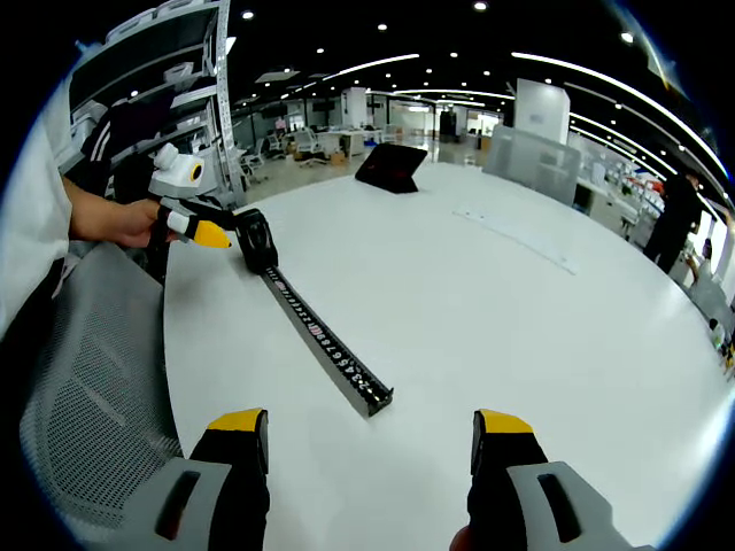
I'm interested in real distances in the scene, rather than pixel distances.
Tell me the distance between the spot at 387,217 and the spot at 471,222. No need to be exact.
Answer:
I'd say 16 cm.
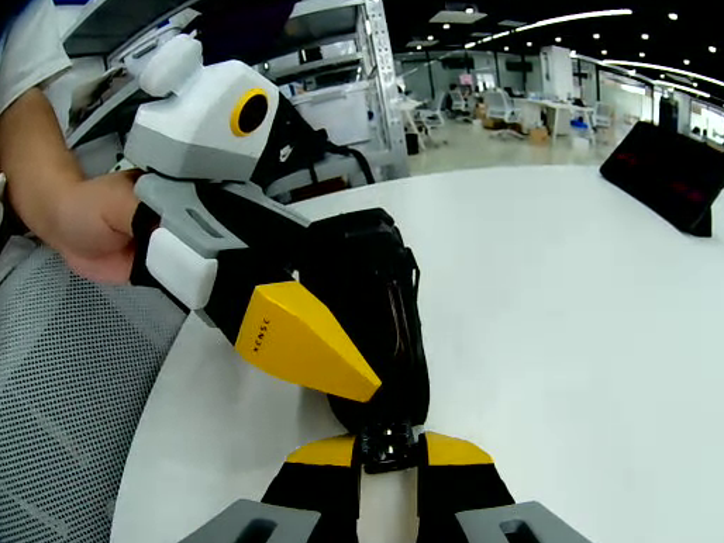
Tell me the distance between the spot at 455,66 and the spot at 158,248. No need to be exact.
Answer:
I'd say 628 cm.
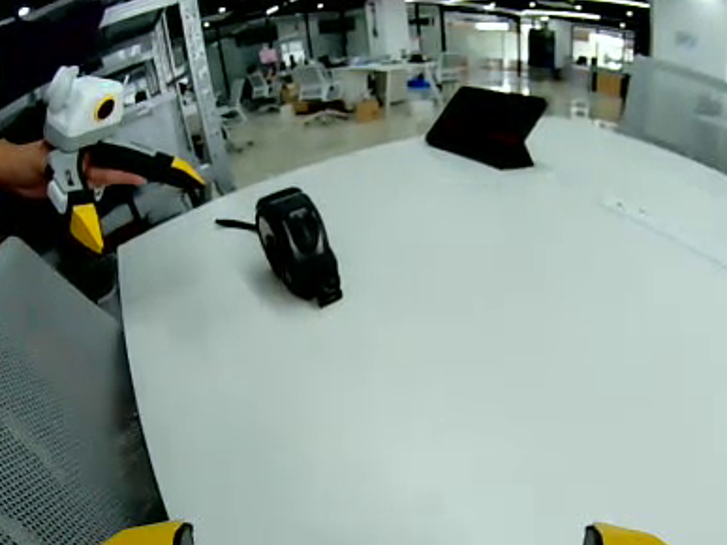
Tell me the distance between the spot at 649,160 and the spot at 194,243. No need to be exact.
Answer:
I'd say 78 cm.
